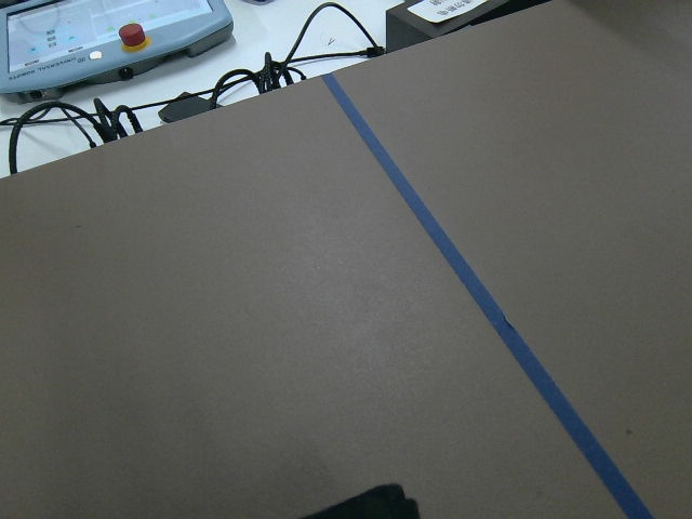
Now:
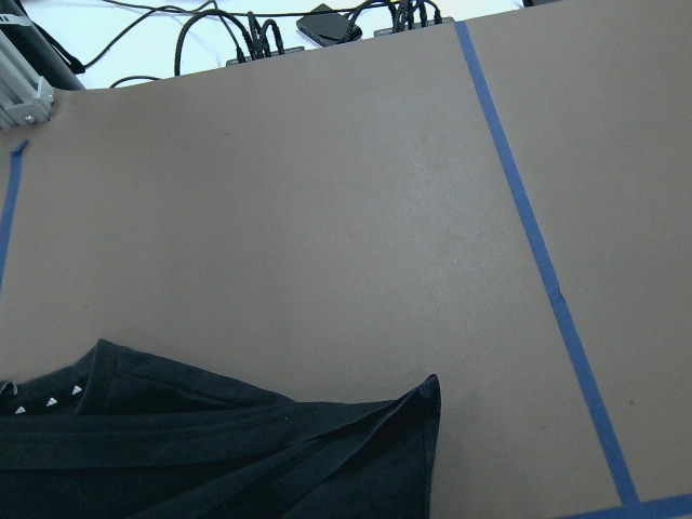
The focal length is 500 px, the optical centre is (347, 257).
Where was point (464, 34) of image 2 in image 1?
[333, 84]
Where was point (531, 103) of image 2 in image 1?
[418, 135]
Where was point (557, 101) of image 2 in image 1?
[443, 129]
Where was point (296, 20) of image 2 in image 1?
[158, 110]
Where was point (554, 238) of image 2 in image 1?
[481, 264]
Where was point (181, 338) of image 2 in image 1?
[30, 502]
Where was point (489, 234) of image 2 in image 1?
[410, 274]
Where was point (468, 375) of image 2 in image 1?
[430, 451]
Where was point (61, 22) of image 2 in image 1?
out of view
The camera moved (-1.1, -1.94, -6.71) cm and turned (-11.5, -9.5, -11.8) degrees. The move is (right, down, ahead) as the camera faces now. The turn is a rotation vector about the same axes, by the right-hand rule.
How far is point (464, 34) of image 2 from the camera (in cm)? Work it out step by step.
Match in image 1: (333, 84)
Lens distortion: small
Corrected for the turn = (333, 84) rotated by (11.5, 9.5, 11.8) degrees = (470, -32)
Parallax in y = -32 - 34 = -66 px
Pixels from centre = -32 - 257 = -289 px
Depth = (focal length × move down - pixels from centre × move ahead) / parallax = (500 × (-1.94) - (-289) × (-6.71)) / (-66) = (-970 - 1939.19) / (-66) = -2909.19 / (-66) = 44.1 cm
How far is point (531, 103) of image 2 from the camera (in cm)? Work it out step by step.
Match in image 1: (418, 135)
Lens distortion: small
Corrected for the turn = (418, 135) rotated by (11.5, 9.5, 11.8) degrees = (552, 43)
Parallax in y = 43 - 103 = -60 px
Pixels from centre = 43 - 257 = -214 px
Depth = (focal length × move down - pixels from centre × move ahead) / parallax = (500 × (-1.94) - (-214) × (-6.71)) / (-60) = (-970 - 1435.94) / (-60) = -2405.94 / (-60) = 40.1 cm
